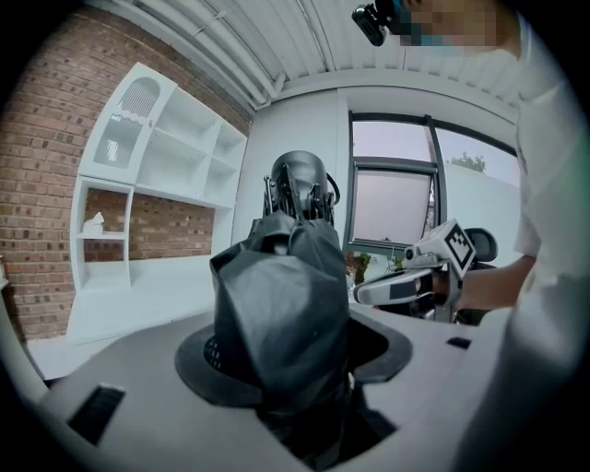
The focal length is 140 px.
[request] In this picture, how far from the camera is the surface at (243, 203)?
[reply] 1.49 m.
[request] how far away is the surface at (273, 144) from the camera in this shot
[reply] 1.39 m.
[request] How far is the surface at (273, 144) away from the surface at (400, 125)?
[reply] 1.50 m.
[request] From this vantage point, how far off is the surface at (400, 125)?
[reply] 1.11 m.
